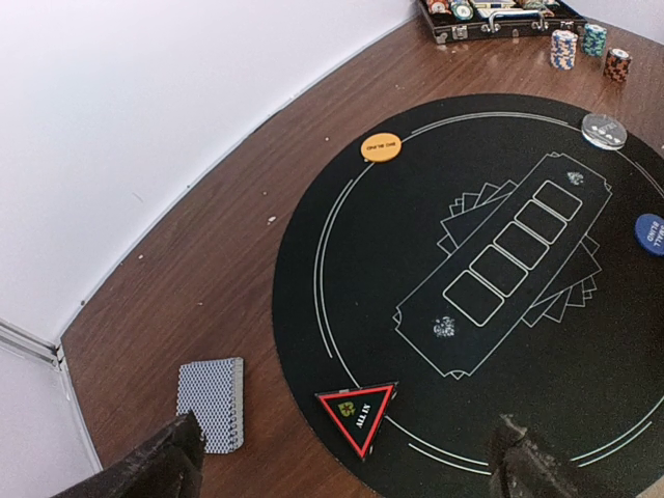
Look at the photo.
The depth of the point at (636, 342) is 8.4 in.
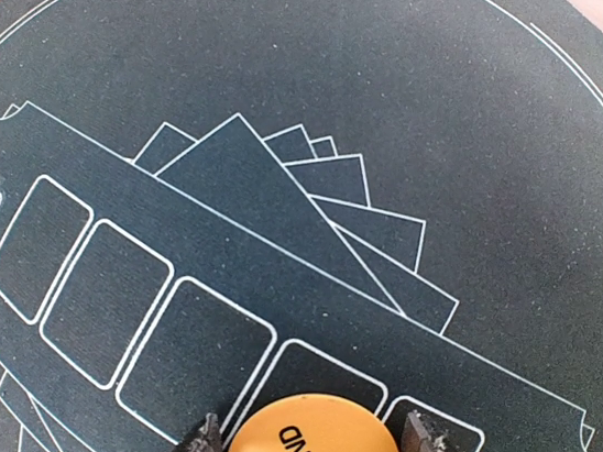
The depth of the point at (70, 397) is 3.7 in.
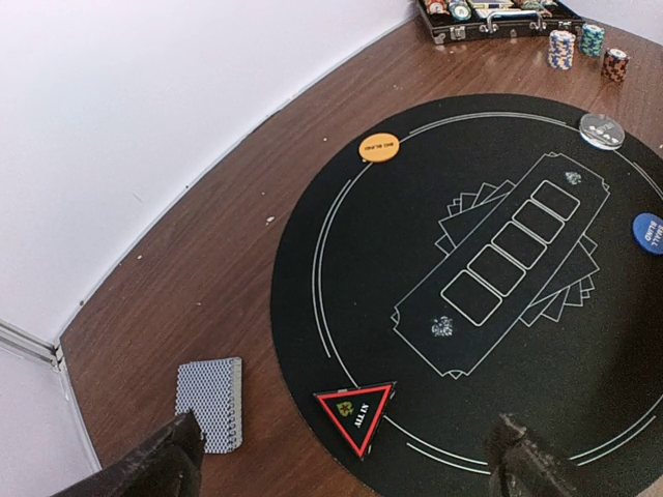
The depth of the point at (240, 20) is 16.8 in.
